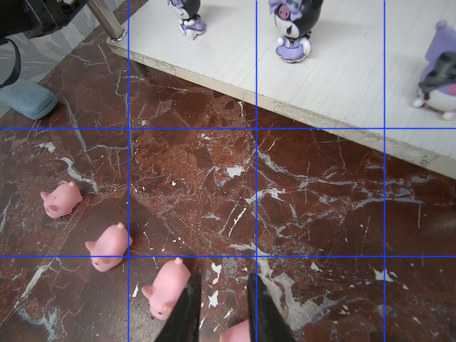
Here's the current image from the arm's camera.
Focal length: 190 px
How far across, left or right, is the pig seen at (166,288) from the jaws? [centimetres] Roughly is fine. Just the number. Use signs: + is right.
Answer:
-5
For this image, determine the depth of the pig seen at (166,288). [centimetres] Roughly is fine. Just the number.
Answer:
17
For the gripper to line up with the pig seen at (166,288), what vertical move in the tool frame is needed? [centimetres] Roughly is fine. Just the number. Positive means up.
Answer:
-7
